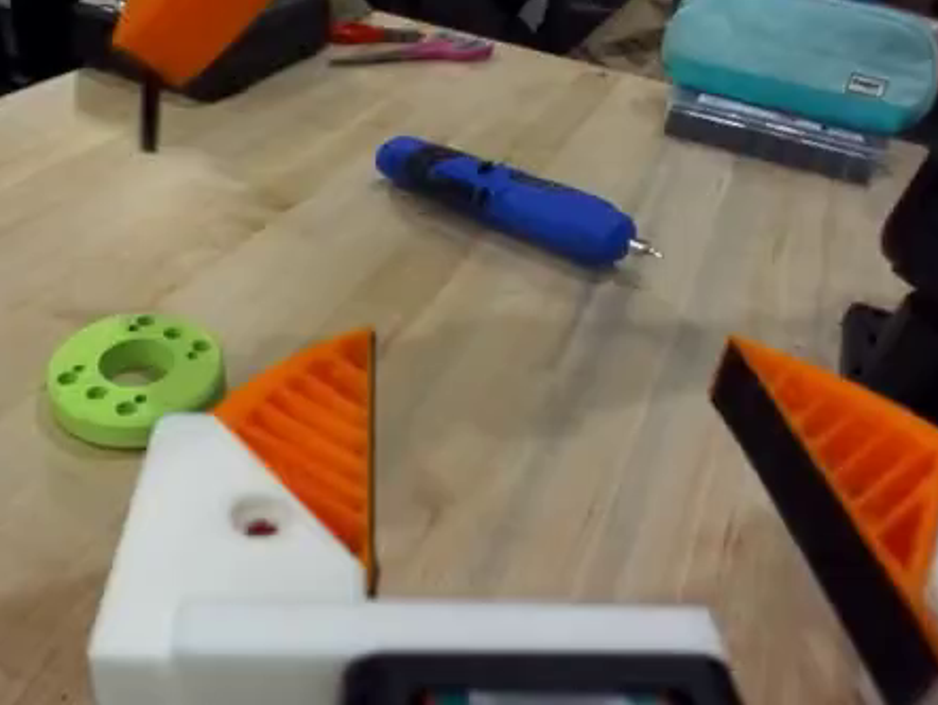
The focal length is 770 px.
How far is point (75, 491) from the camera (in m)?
0.35
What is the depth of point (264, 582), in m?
0.14
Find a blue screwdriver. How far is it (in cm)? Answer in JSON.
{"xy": [506, 192], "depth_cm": 55.3}
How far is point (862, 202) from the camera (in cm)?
68.5
